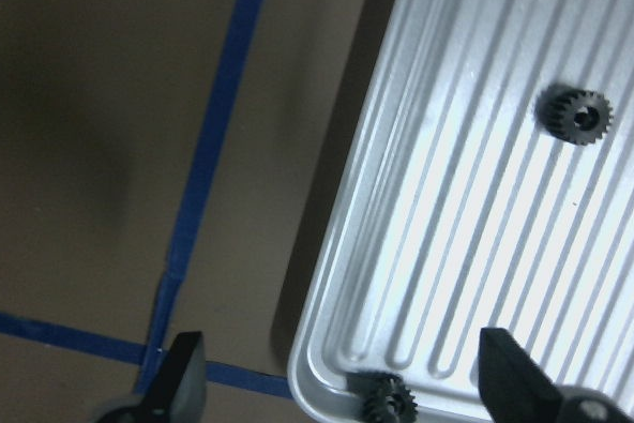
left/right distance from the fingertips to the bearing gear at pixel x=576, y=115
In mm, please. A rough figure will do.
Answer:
The side offset from the fingertips to the bearing gear at pixel x=576, y=115 works out to 97 mm right.
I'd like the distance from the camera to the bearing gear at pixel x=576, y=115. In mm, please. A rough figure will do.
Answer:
The estimated depth of the bearing gear at pixel x=576, y=115 from the camera is 196 mm.
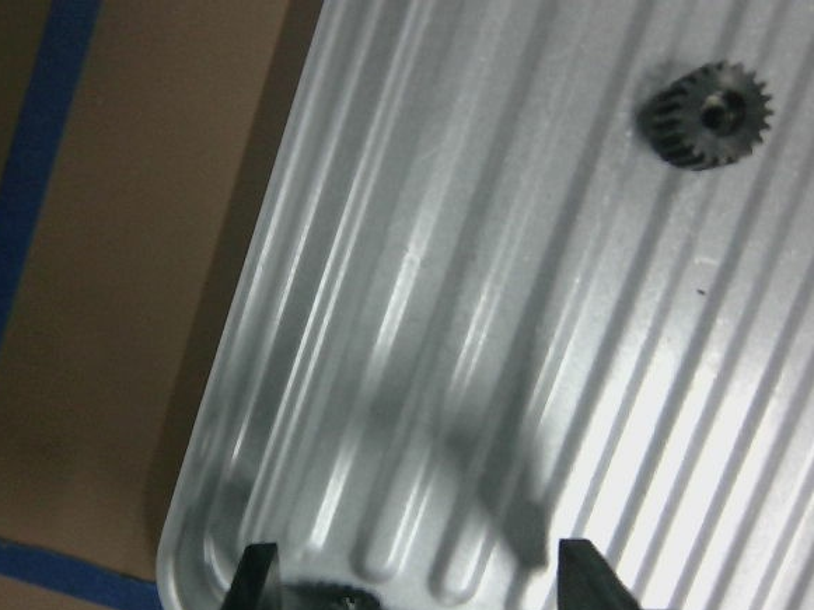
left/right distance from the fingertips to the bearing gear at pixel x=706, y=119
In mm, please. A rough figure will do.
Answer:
The side offset from the fingertips to the bearing gear at pixel x=706, y=119 works out to 61 mm right.
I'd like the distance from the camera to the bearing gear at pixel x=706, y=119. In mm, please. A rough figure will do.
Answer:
The estimated depth of the bearing gear at pixel x=706, y=119 from the camera is 140 mm.
